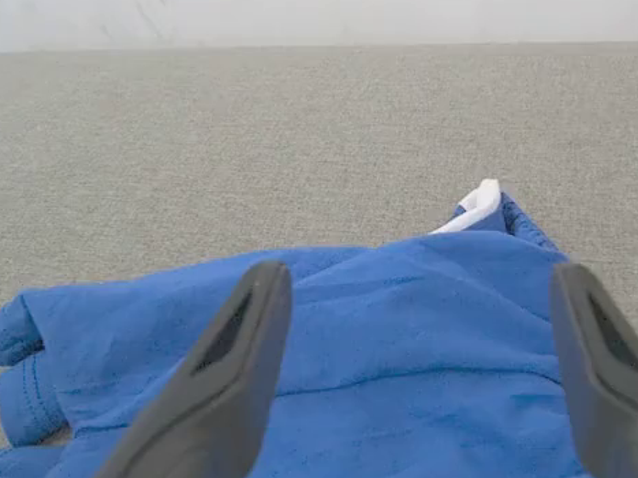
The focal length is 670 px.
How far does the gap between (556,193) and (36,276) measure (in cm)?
27.8

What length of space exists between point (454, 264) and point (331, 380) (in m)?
0.06

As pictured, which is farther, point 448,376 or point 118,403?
point 118,403

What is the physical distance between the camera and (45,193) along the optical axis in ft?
1.44

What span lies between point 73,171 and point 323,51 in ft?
0.72

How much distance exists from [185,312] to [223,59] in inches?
13.63

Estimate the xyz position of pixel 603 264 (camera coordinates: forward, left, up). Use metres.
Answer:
(0.298, -0.133, -0.011)

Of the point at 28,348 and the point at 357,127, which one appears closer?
the point at 28,348

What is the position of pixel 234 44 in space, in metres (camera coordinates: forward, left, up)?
(0.772, 0.091, 0.217)

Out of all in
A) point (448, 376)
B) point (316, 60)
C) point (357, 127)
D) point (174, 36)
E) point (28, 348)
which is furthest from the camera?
point (174, 36)

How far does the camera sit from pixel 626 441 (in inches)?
2.90

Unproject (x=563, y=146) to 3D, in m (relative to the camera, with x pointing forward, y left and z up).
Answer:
(0.371, -0.141, 0.054)

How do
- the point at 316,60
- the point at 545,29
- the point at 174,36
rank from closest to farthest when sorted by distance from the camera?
the point at 316,60 → the point at 545,29 → the point at 174,36

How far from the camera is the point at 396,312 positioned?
0.801ft

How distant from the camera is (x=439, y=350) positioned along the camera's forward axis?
0.24 m

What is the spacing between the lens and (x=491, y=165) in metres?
0.37

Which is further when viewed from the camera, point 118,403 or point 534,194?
point 534,194

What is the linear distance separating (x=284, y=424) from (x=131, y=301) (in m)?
0.09

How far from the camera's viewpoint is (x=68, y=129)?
50.1 cm

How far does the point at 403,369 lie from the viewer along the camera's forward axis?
9.53 inches

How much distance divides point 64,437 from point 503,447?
188 mm

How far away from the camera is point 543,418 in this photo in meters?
0.22

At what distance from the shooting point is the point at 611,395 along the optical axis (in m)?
0.08
